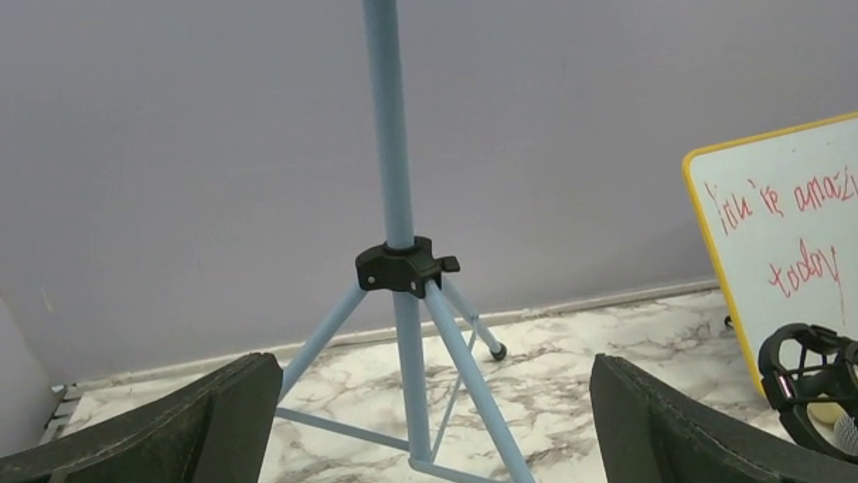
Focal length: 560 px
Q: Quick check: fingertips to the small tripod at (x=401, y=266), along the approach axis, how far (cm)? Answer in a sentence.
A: Counting only the direction the gripper points, the small tripod at (x=401, y=266) is ahead of the jaw tips by 17.7 centimetres.
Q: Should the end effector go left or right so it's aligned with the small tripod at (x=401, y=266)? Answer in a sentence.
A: Measured against the claw, the small tripod at (x=401, y=266) lies left.
